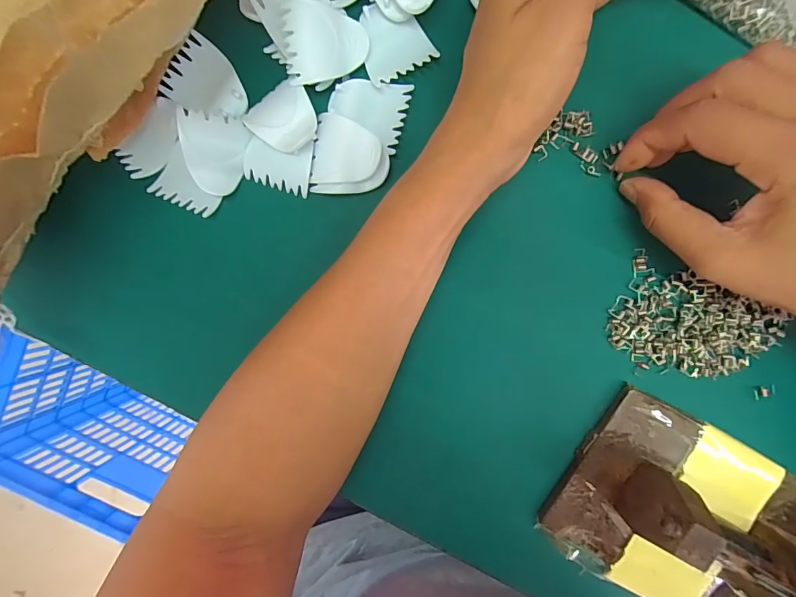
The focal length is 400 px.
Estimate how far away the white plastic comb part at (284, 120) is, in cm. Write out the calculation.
Opposite edges: (251, 131), (303, 85)
Physical size ~ 3.9 cm
Apparent size = sqrt((303 - 251)**2 + (131 - 85)**2) = 69 px
Depth = focal length * physical size / apparent size = 400 * 3.9 / 69 = 22.6 cm
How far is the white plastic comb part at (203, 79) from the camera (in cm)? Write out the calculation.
Opposite edges: (170, 61), (248, 105)
Physical size ~ 5.1 cm
Apparent size = sqrt((248 - 170)**2 + (105 - 61)**2) = 90 px
Depth = focal length * physical size / apparent size = 400 * 5.1 / 90 = 22.7 cm
